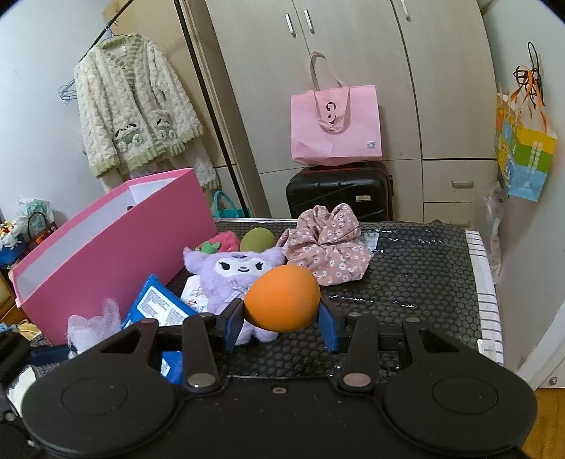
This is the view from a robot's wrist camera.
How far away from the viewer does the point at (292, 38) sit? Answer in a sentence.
The range from the camera to the point at (292, 38) is 75 cm.
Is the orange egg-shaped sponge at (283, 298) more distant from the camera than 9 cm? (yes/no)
Yes
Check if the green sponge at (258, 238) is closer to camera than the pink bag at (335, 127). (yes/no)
Yes
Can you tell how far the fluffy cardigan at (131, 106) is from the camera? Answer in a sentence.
Relative to the camera, the fluffy cardigan at (131, 106) sits at a depth of 87 cm.
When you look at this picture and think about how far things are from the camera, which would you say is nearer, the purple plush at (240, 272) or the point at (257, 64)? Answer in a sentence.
Of the purple plush at (240, 272) and the point at (257, 64), the shallower in depth is the purple plush at (240, 272).
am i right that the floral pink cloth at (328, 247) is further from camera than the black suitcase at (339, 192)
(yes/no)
No
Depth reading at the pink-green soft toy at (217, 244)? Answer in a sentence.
The distance between the lens and the pink-green soft toy at (217, 244) is 29 cm.
